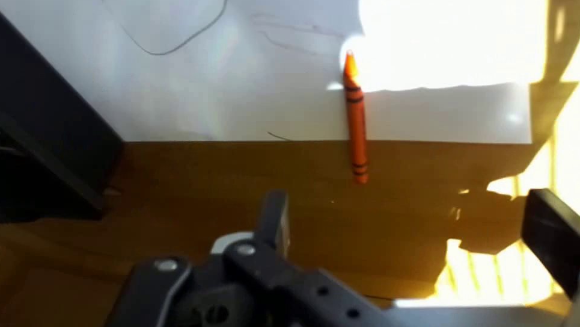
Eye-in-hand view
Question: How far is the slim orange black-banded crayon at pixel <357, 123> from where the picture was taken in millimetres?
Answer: ~204mm

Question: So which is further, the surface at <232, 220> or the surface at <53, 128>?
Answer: the surface at <232, 220>

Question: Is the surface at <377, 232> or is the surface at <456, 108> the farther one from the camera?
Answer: the surface at <377, 232>

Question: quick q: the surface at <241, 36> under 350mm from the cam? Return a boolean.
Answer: true

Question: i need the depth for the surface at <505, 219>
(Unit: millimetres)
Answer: ~226mm

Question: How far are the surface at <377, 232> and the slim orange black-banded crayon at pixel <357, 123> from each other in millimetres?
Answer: ~105mm

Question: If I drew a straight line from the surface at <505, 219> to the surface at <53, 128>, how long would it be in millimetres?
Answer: ~251mm

